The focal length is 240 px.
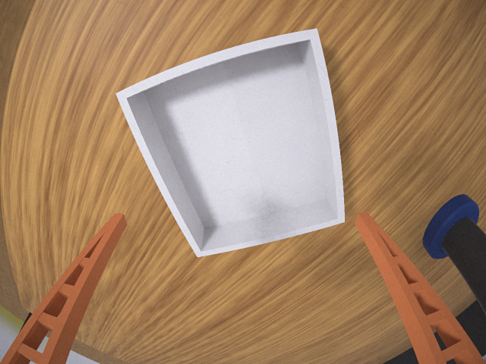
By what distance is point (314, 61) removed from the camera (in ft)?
0.376

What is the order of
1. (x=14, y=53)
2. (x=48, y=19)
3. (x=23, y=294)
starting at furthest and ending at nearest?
(x=14, y=53) → (x=23, y=294) → (x=48, y=19)

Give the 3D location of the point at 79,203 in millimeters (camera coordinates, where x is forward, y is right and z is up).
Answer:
(193, -160, -21)

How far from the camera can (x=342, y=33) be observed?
12.9cm

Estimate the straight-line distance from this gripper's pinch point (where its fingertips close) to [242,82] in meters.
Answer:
0.096

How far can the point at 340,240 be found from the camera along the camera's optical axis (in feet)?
0.718

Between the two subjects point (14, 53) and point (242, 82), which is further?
point (14, 53)

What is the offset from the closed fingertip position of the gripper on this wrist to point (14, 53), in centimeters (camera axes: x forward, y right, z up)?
(52.4, -107.1, 61.8)

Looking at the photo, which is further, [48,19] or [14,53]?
[14,53]

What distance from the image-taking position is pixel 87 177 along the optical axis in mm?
179

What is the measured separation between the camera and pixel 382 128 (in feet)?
0.534

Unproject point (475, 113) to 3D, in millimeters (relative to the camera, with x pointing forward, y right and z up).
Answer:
(150, 235, 69)

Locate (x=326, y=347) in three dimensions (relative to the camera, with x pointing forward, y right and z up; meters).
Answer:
(0.368, 0.163, -0.324)

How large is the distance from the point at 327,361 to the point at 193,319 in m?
0.379

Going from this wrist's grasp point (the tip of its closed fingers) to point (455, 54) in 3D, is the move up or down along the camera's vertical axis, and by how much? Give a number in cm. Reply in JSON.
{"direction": "up", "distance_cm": 12.7}

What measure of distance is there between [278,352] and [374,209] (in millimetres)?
348

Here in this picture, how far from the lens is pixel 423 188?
19.1cm

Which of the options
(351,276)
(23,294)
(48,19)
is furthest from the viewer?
(23,294)

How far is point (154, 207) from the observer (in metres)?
0.195

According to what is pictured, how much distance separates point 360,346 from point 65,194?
0.593 m

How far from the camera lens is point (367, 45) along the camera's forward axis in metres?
0.132

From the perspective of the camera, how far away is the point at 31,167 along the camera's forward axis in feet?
0.565

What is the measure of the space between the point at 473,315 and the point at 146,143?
0.867m

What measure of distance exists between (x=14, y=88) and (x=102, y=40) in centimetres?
11.1

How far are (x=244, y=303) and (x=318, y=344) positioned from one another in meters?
0.225

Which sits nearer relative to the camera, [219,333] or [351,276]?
[351,276]

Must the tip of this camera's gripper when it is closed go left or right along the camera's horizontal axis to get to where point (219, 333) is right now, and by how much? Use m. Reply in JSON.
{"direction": "left", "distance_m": 0.035}
